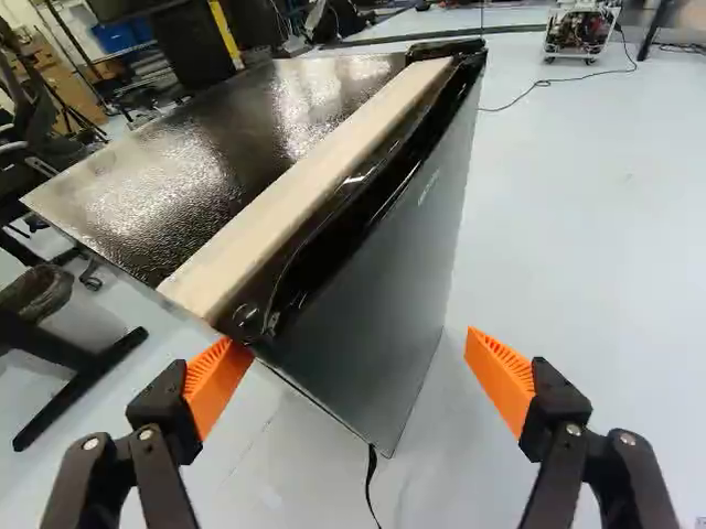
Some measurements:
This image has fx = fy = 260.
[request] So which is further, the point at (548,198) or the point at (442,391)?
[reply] the point at (548,198)
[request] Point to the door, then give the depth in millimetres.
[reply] (370,292), 234 millimeters
